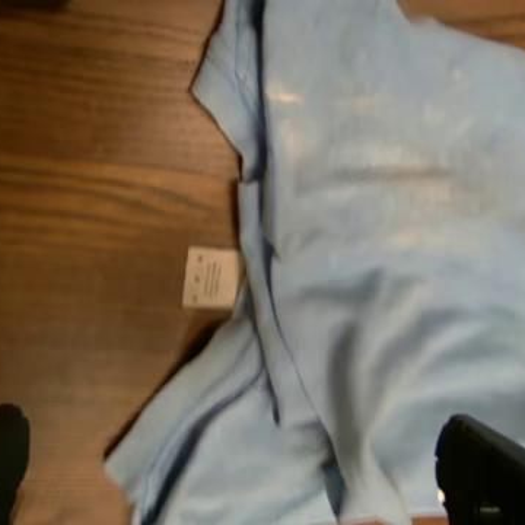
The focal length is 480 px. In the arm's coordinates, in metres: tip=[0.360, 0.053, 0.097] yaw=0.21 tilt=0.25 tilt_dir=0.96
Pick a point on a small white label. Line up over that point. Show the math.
Small white label: at (209, 277)
Where the gripper would land: (186, 271)
Error right in the picture ≈ 0.010 m
Error up in the picture ≈ -0.003 m
Picture right, in the arm's axes = (cos(yaw), sin(yaw)) = (cos(0.21), sin(0.21)) = (0.978, 0.208)
Picture up, in the arm's axes = (-sin(yaw), cos(yaw)) = (-0.208, 0.978)
Move = error right · picture right + error up · picture up = 0.010 · (0.978, 0.208) + (-0.003) · (-0.208, 0.978) = (0.010, -0.001) m
Goal = tip + move = (0.360, 0.053) + (0.010, -0.001) = (0.370, 0.052) m
Distance to move = √(0.010² + (-0.001)²) = 0.010 m
Lined up already (within 0.02 m)? 0.010 < 0.02, so yes
